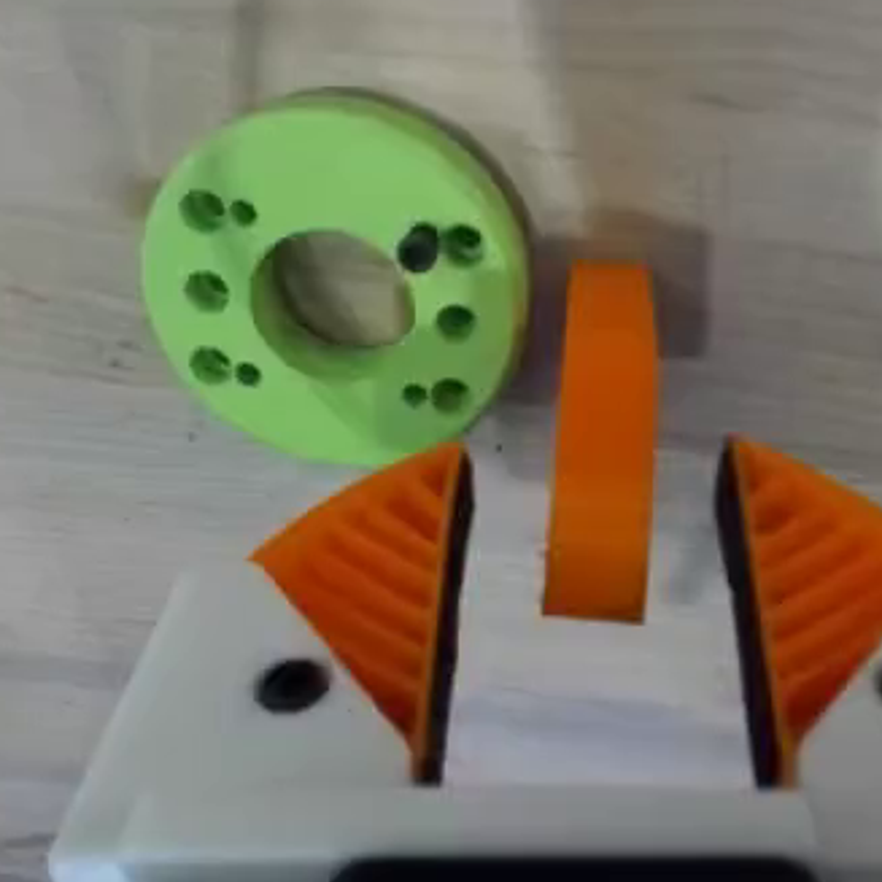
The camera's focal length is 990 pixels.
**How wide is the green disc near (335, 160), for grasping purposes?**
It's about 8.6 cm across.

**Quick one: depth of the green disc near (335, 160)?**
I'd say 21.1 cm.

